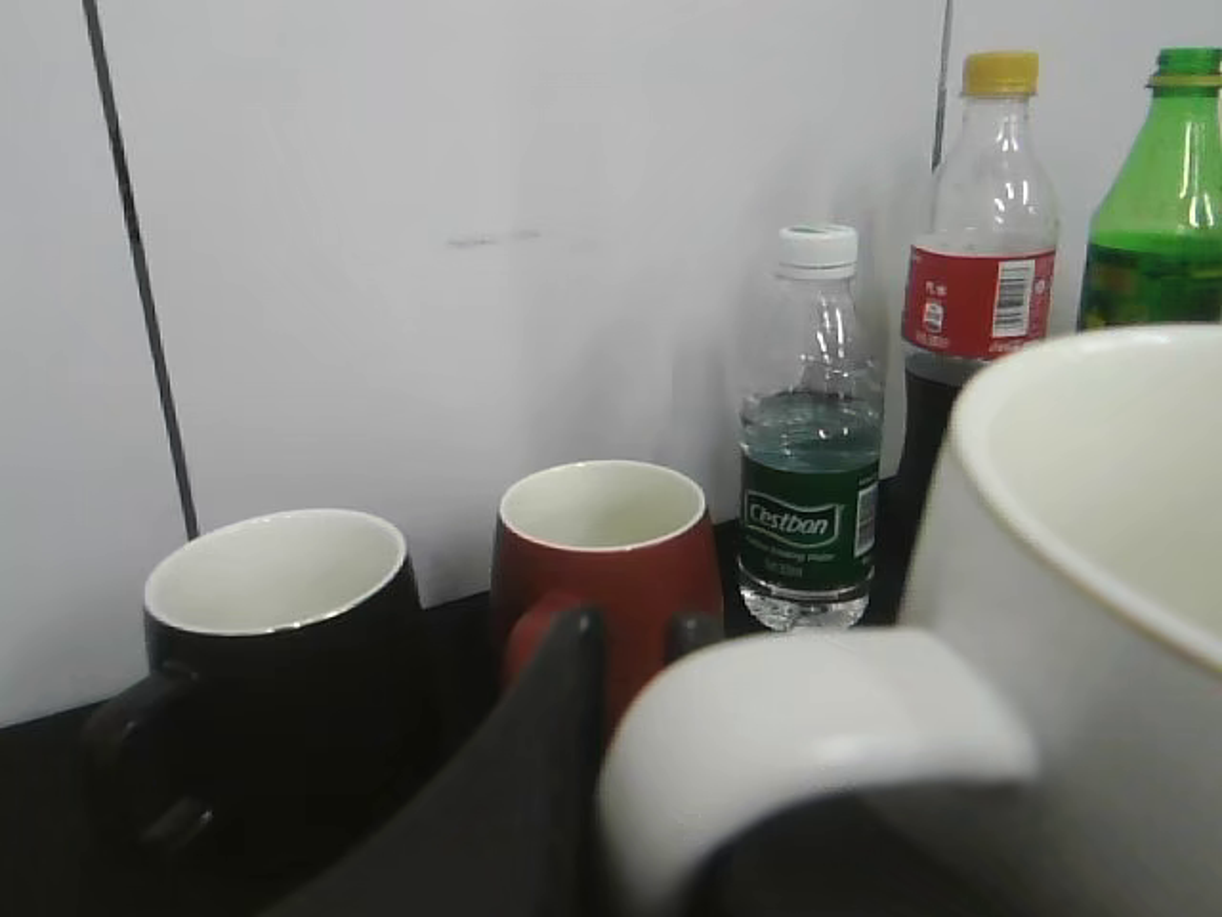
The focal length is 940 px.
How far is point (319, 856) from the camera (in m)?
0.270
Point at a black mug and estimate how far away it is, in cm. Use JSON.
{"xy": [264, 734], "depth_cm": 25.6}
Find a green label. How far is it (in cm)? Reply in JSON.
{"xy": [808, 524], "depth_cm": 34.7}
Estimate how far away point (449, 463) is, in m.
0.389
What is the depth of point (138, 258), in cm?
31.5
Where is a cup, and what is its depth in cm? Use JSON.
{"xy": [600, 562], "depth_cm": 28.6}
